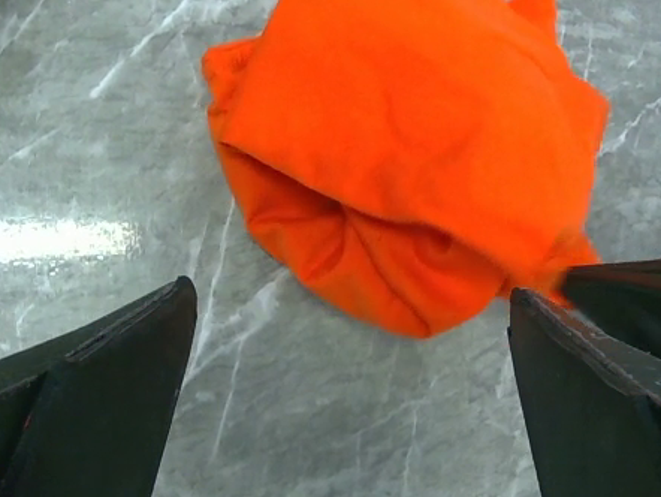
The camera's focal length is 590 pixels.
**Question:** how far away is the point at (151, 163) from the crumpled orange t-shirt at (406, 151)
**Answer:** ~12.8 cm

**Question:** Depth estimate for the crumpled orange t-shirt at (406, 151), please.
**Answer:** ~25.4 cm

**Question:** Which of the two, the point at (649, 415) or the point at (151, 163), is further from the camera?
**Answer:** the point at (151, 163)

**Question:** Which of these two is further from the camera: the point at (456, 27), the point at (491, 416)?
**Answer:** the point at (491, 416)

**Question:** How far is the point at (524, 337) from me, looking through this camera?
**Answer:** ~13.4 cm

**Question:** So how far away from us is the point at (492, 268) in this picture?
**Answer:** ~24.5 cm

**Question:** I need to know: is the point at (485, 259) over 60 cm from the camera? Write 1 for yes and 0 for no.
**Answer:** 0

